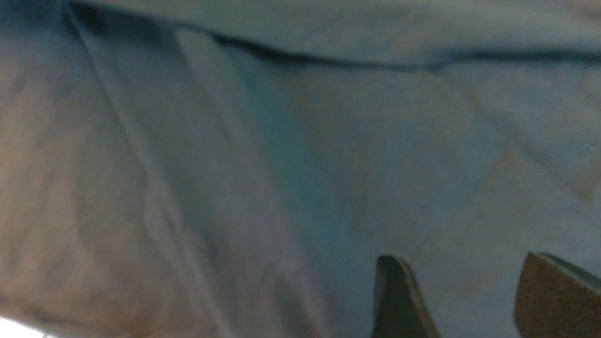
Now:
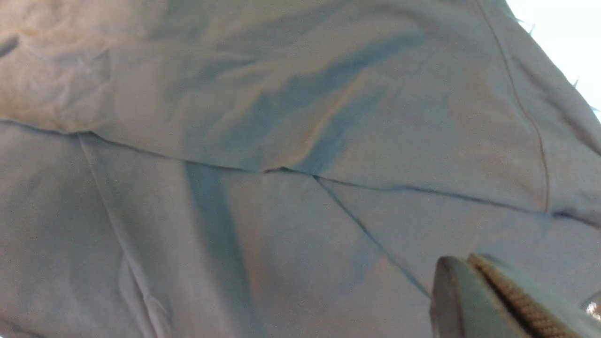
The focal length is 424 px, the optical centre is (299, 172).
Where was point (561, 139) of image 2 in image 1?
out of view
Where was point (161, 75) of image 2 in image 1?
out of view
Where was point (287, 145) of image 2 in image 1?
out of view
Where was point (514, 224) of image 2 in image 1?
out of view
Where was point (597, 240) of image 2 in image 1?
out of view
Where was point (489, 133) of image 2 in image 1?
out of view
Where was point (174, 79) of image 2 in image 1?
out of view
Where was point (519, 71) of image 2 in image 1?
out of view
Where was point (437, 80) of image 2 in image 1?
out of view
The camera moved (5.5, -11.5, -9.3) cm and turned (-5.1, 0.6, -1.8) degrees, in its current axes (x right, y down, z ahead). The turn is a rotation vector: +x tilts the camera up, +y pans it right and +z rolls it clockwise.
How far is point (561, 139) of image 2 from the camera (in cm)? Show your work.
Same point in image 1: out of view, so can't triangulate
Estimated depth ≈ 31.8 cm
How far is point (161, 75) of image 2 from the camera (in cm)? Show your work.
Same point in image 1: out of view, so can't triangulate
Estimated depth ≈ 33.6 cm
